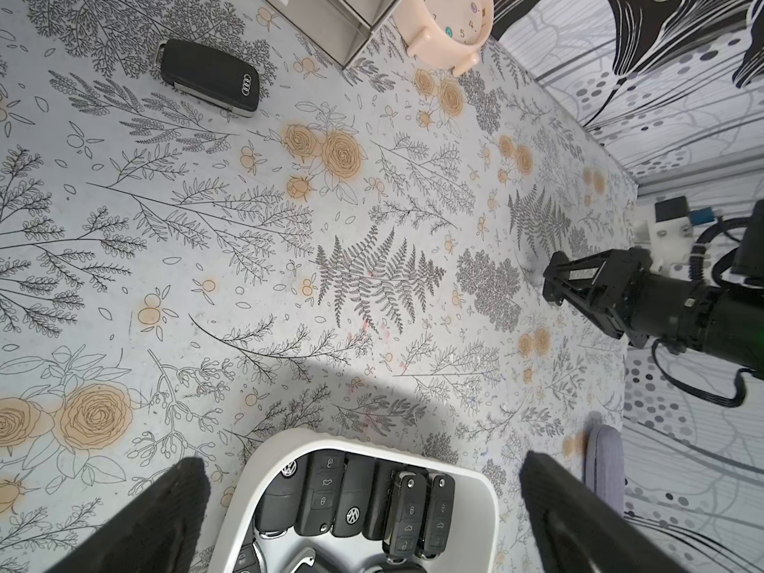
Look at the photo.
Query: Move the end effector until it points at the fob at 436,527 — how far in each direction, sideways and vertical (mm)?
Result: 72mm right and 241mm down in the end effector's frame.
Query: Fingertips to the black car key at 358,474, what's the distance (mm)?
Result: 219mm from the fingertips.
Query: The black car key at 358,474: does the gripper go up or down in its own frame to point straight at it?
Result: In the gripper's frame, pointing straight at the black car key at 358,474 requires the gripper to move down.
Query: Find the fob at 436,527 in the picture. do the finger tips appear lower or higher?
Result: In the picture, the finger tips appear higher than the fob at 436,527.
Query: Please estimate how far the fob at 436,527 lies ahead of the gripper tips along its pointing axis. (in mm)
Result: The fob at 436,527: 114mm.
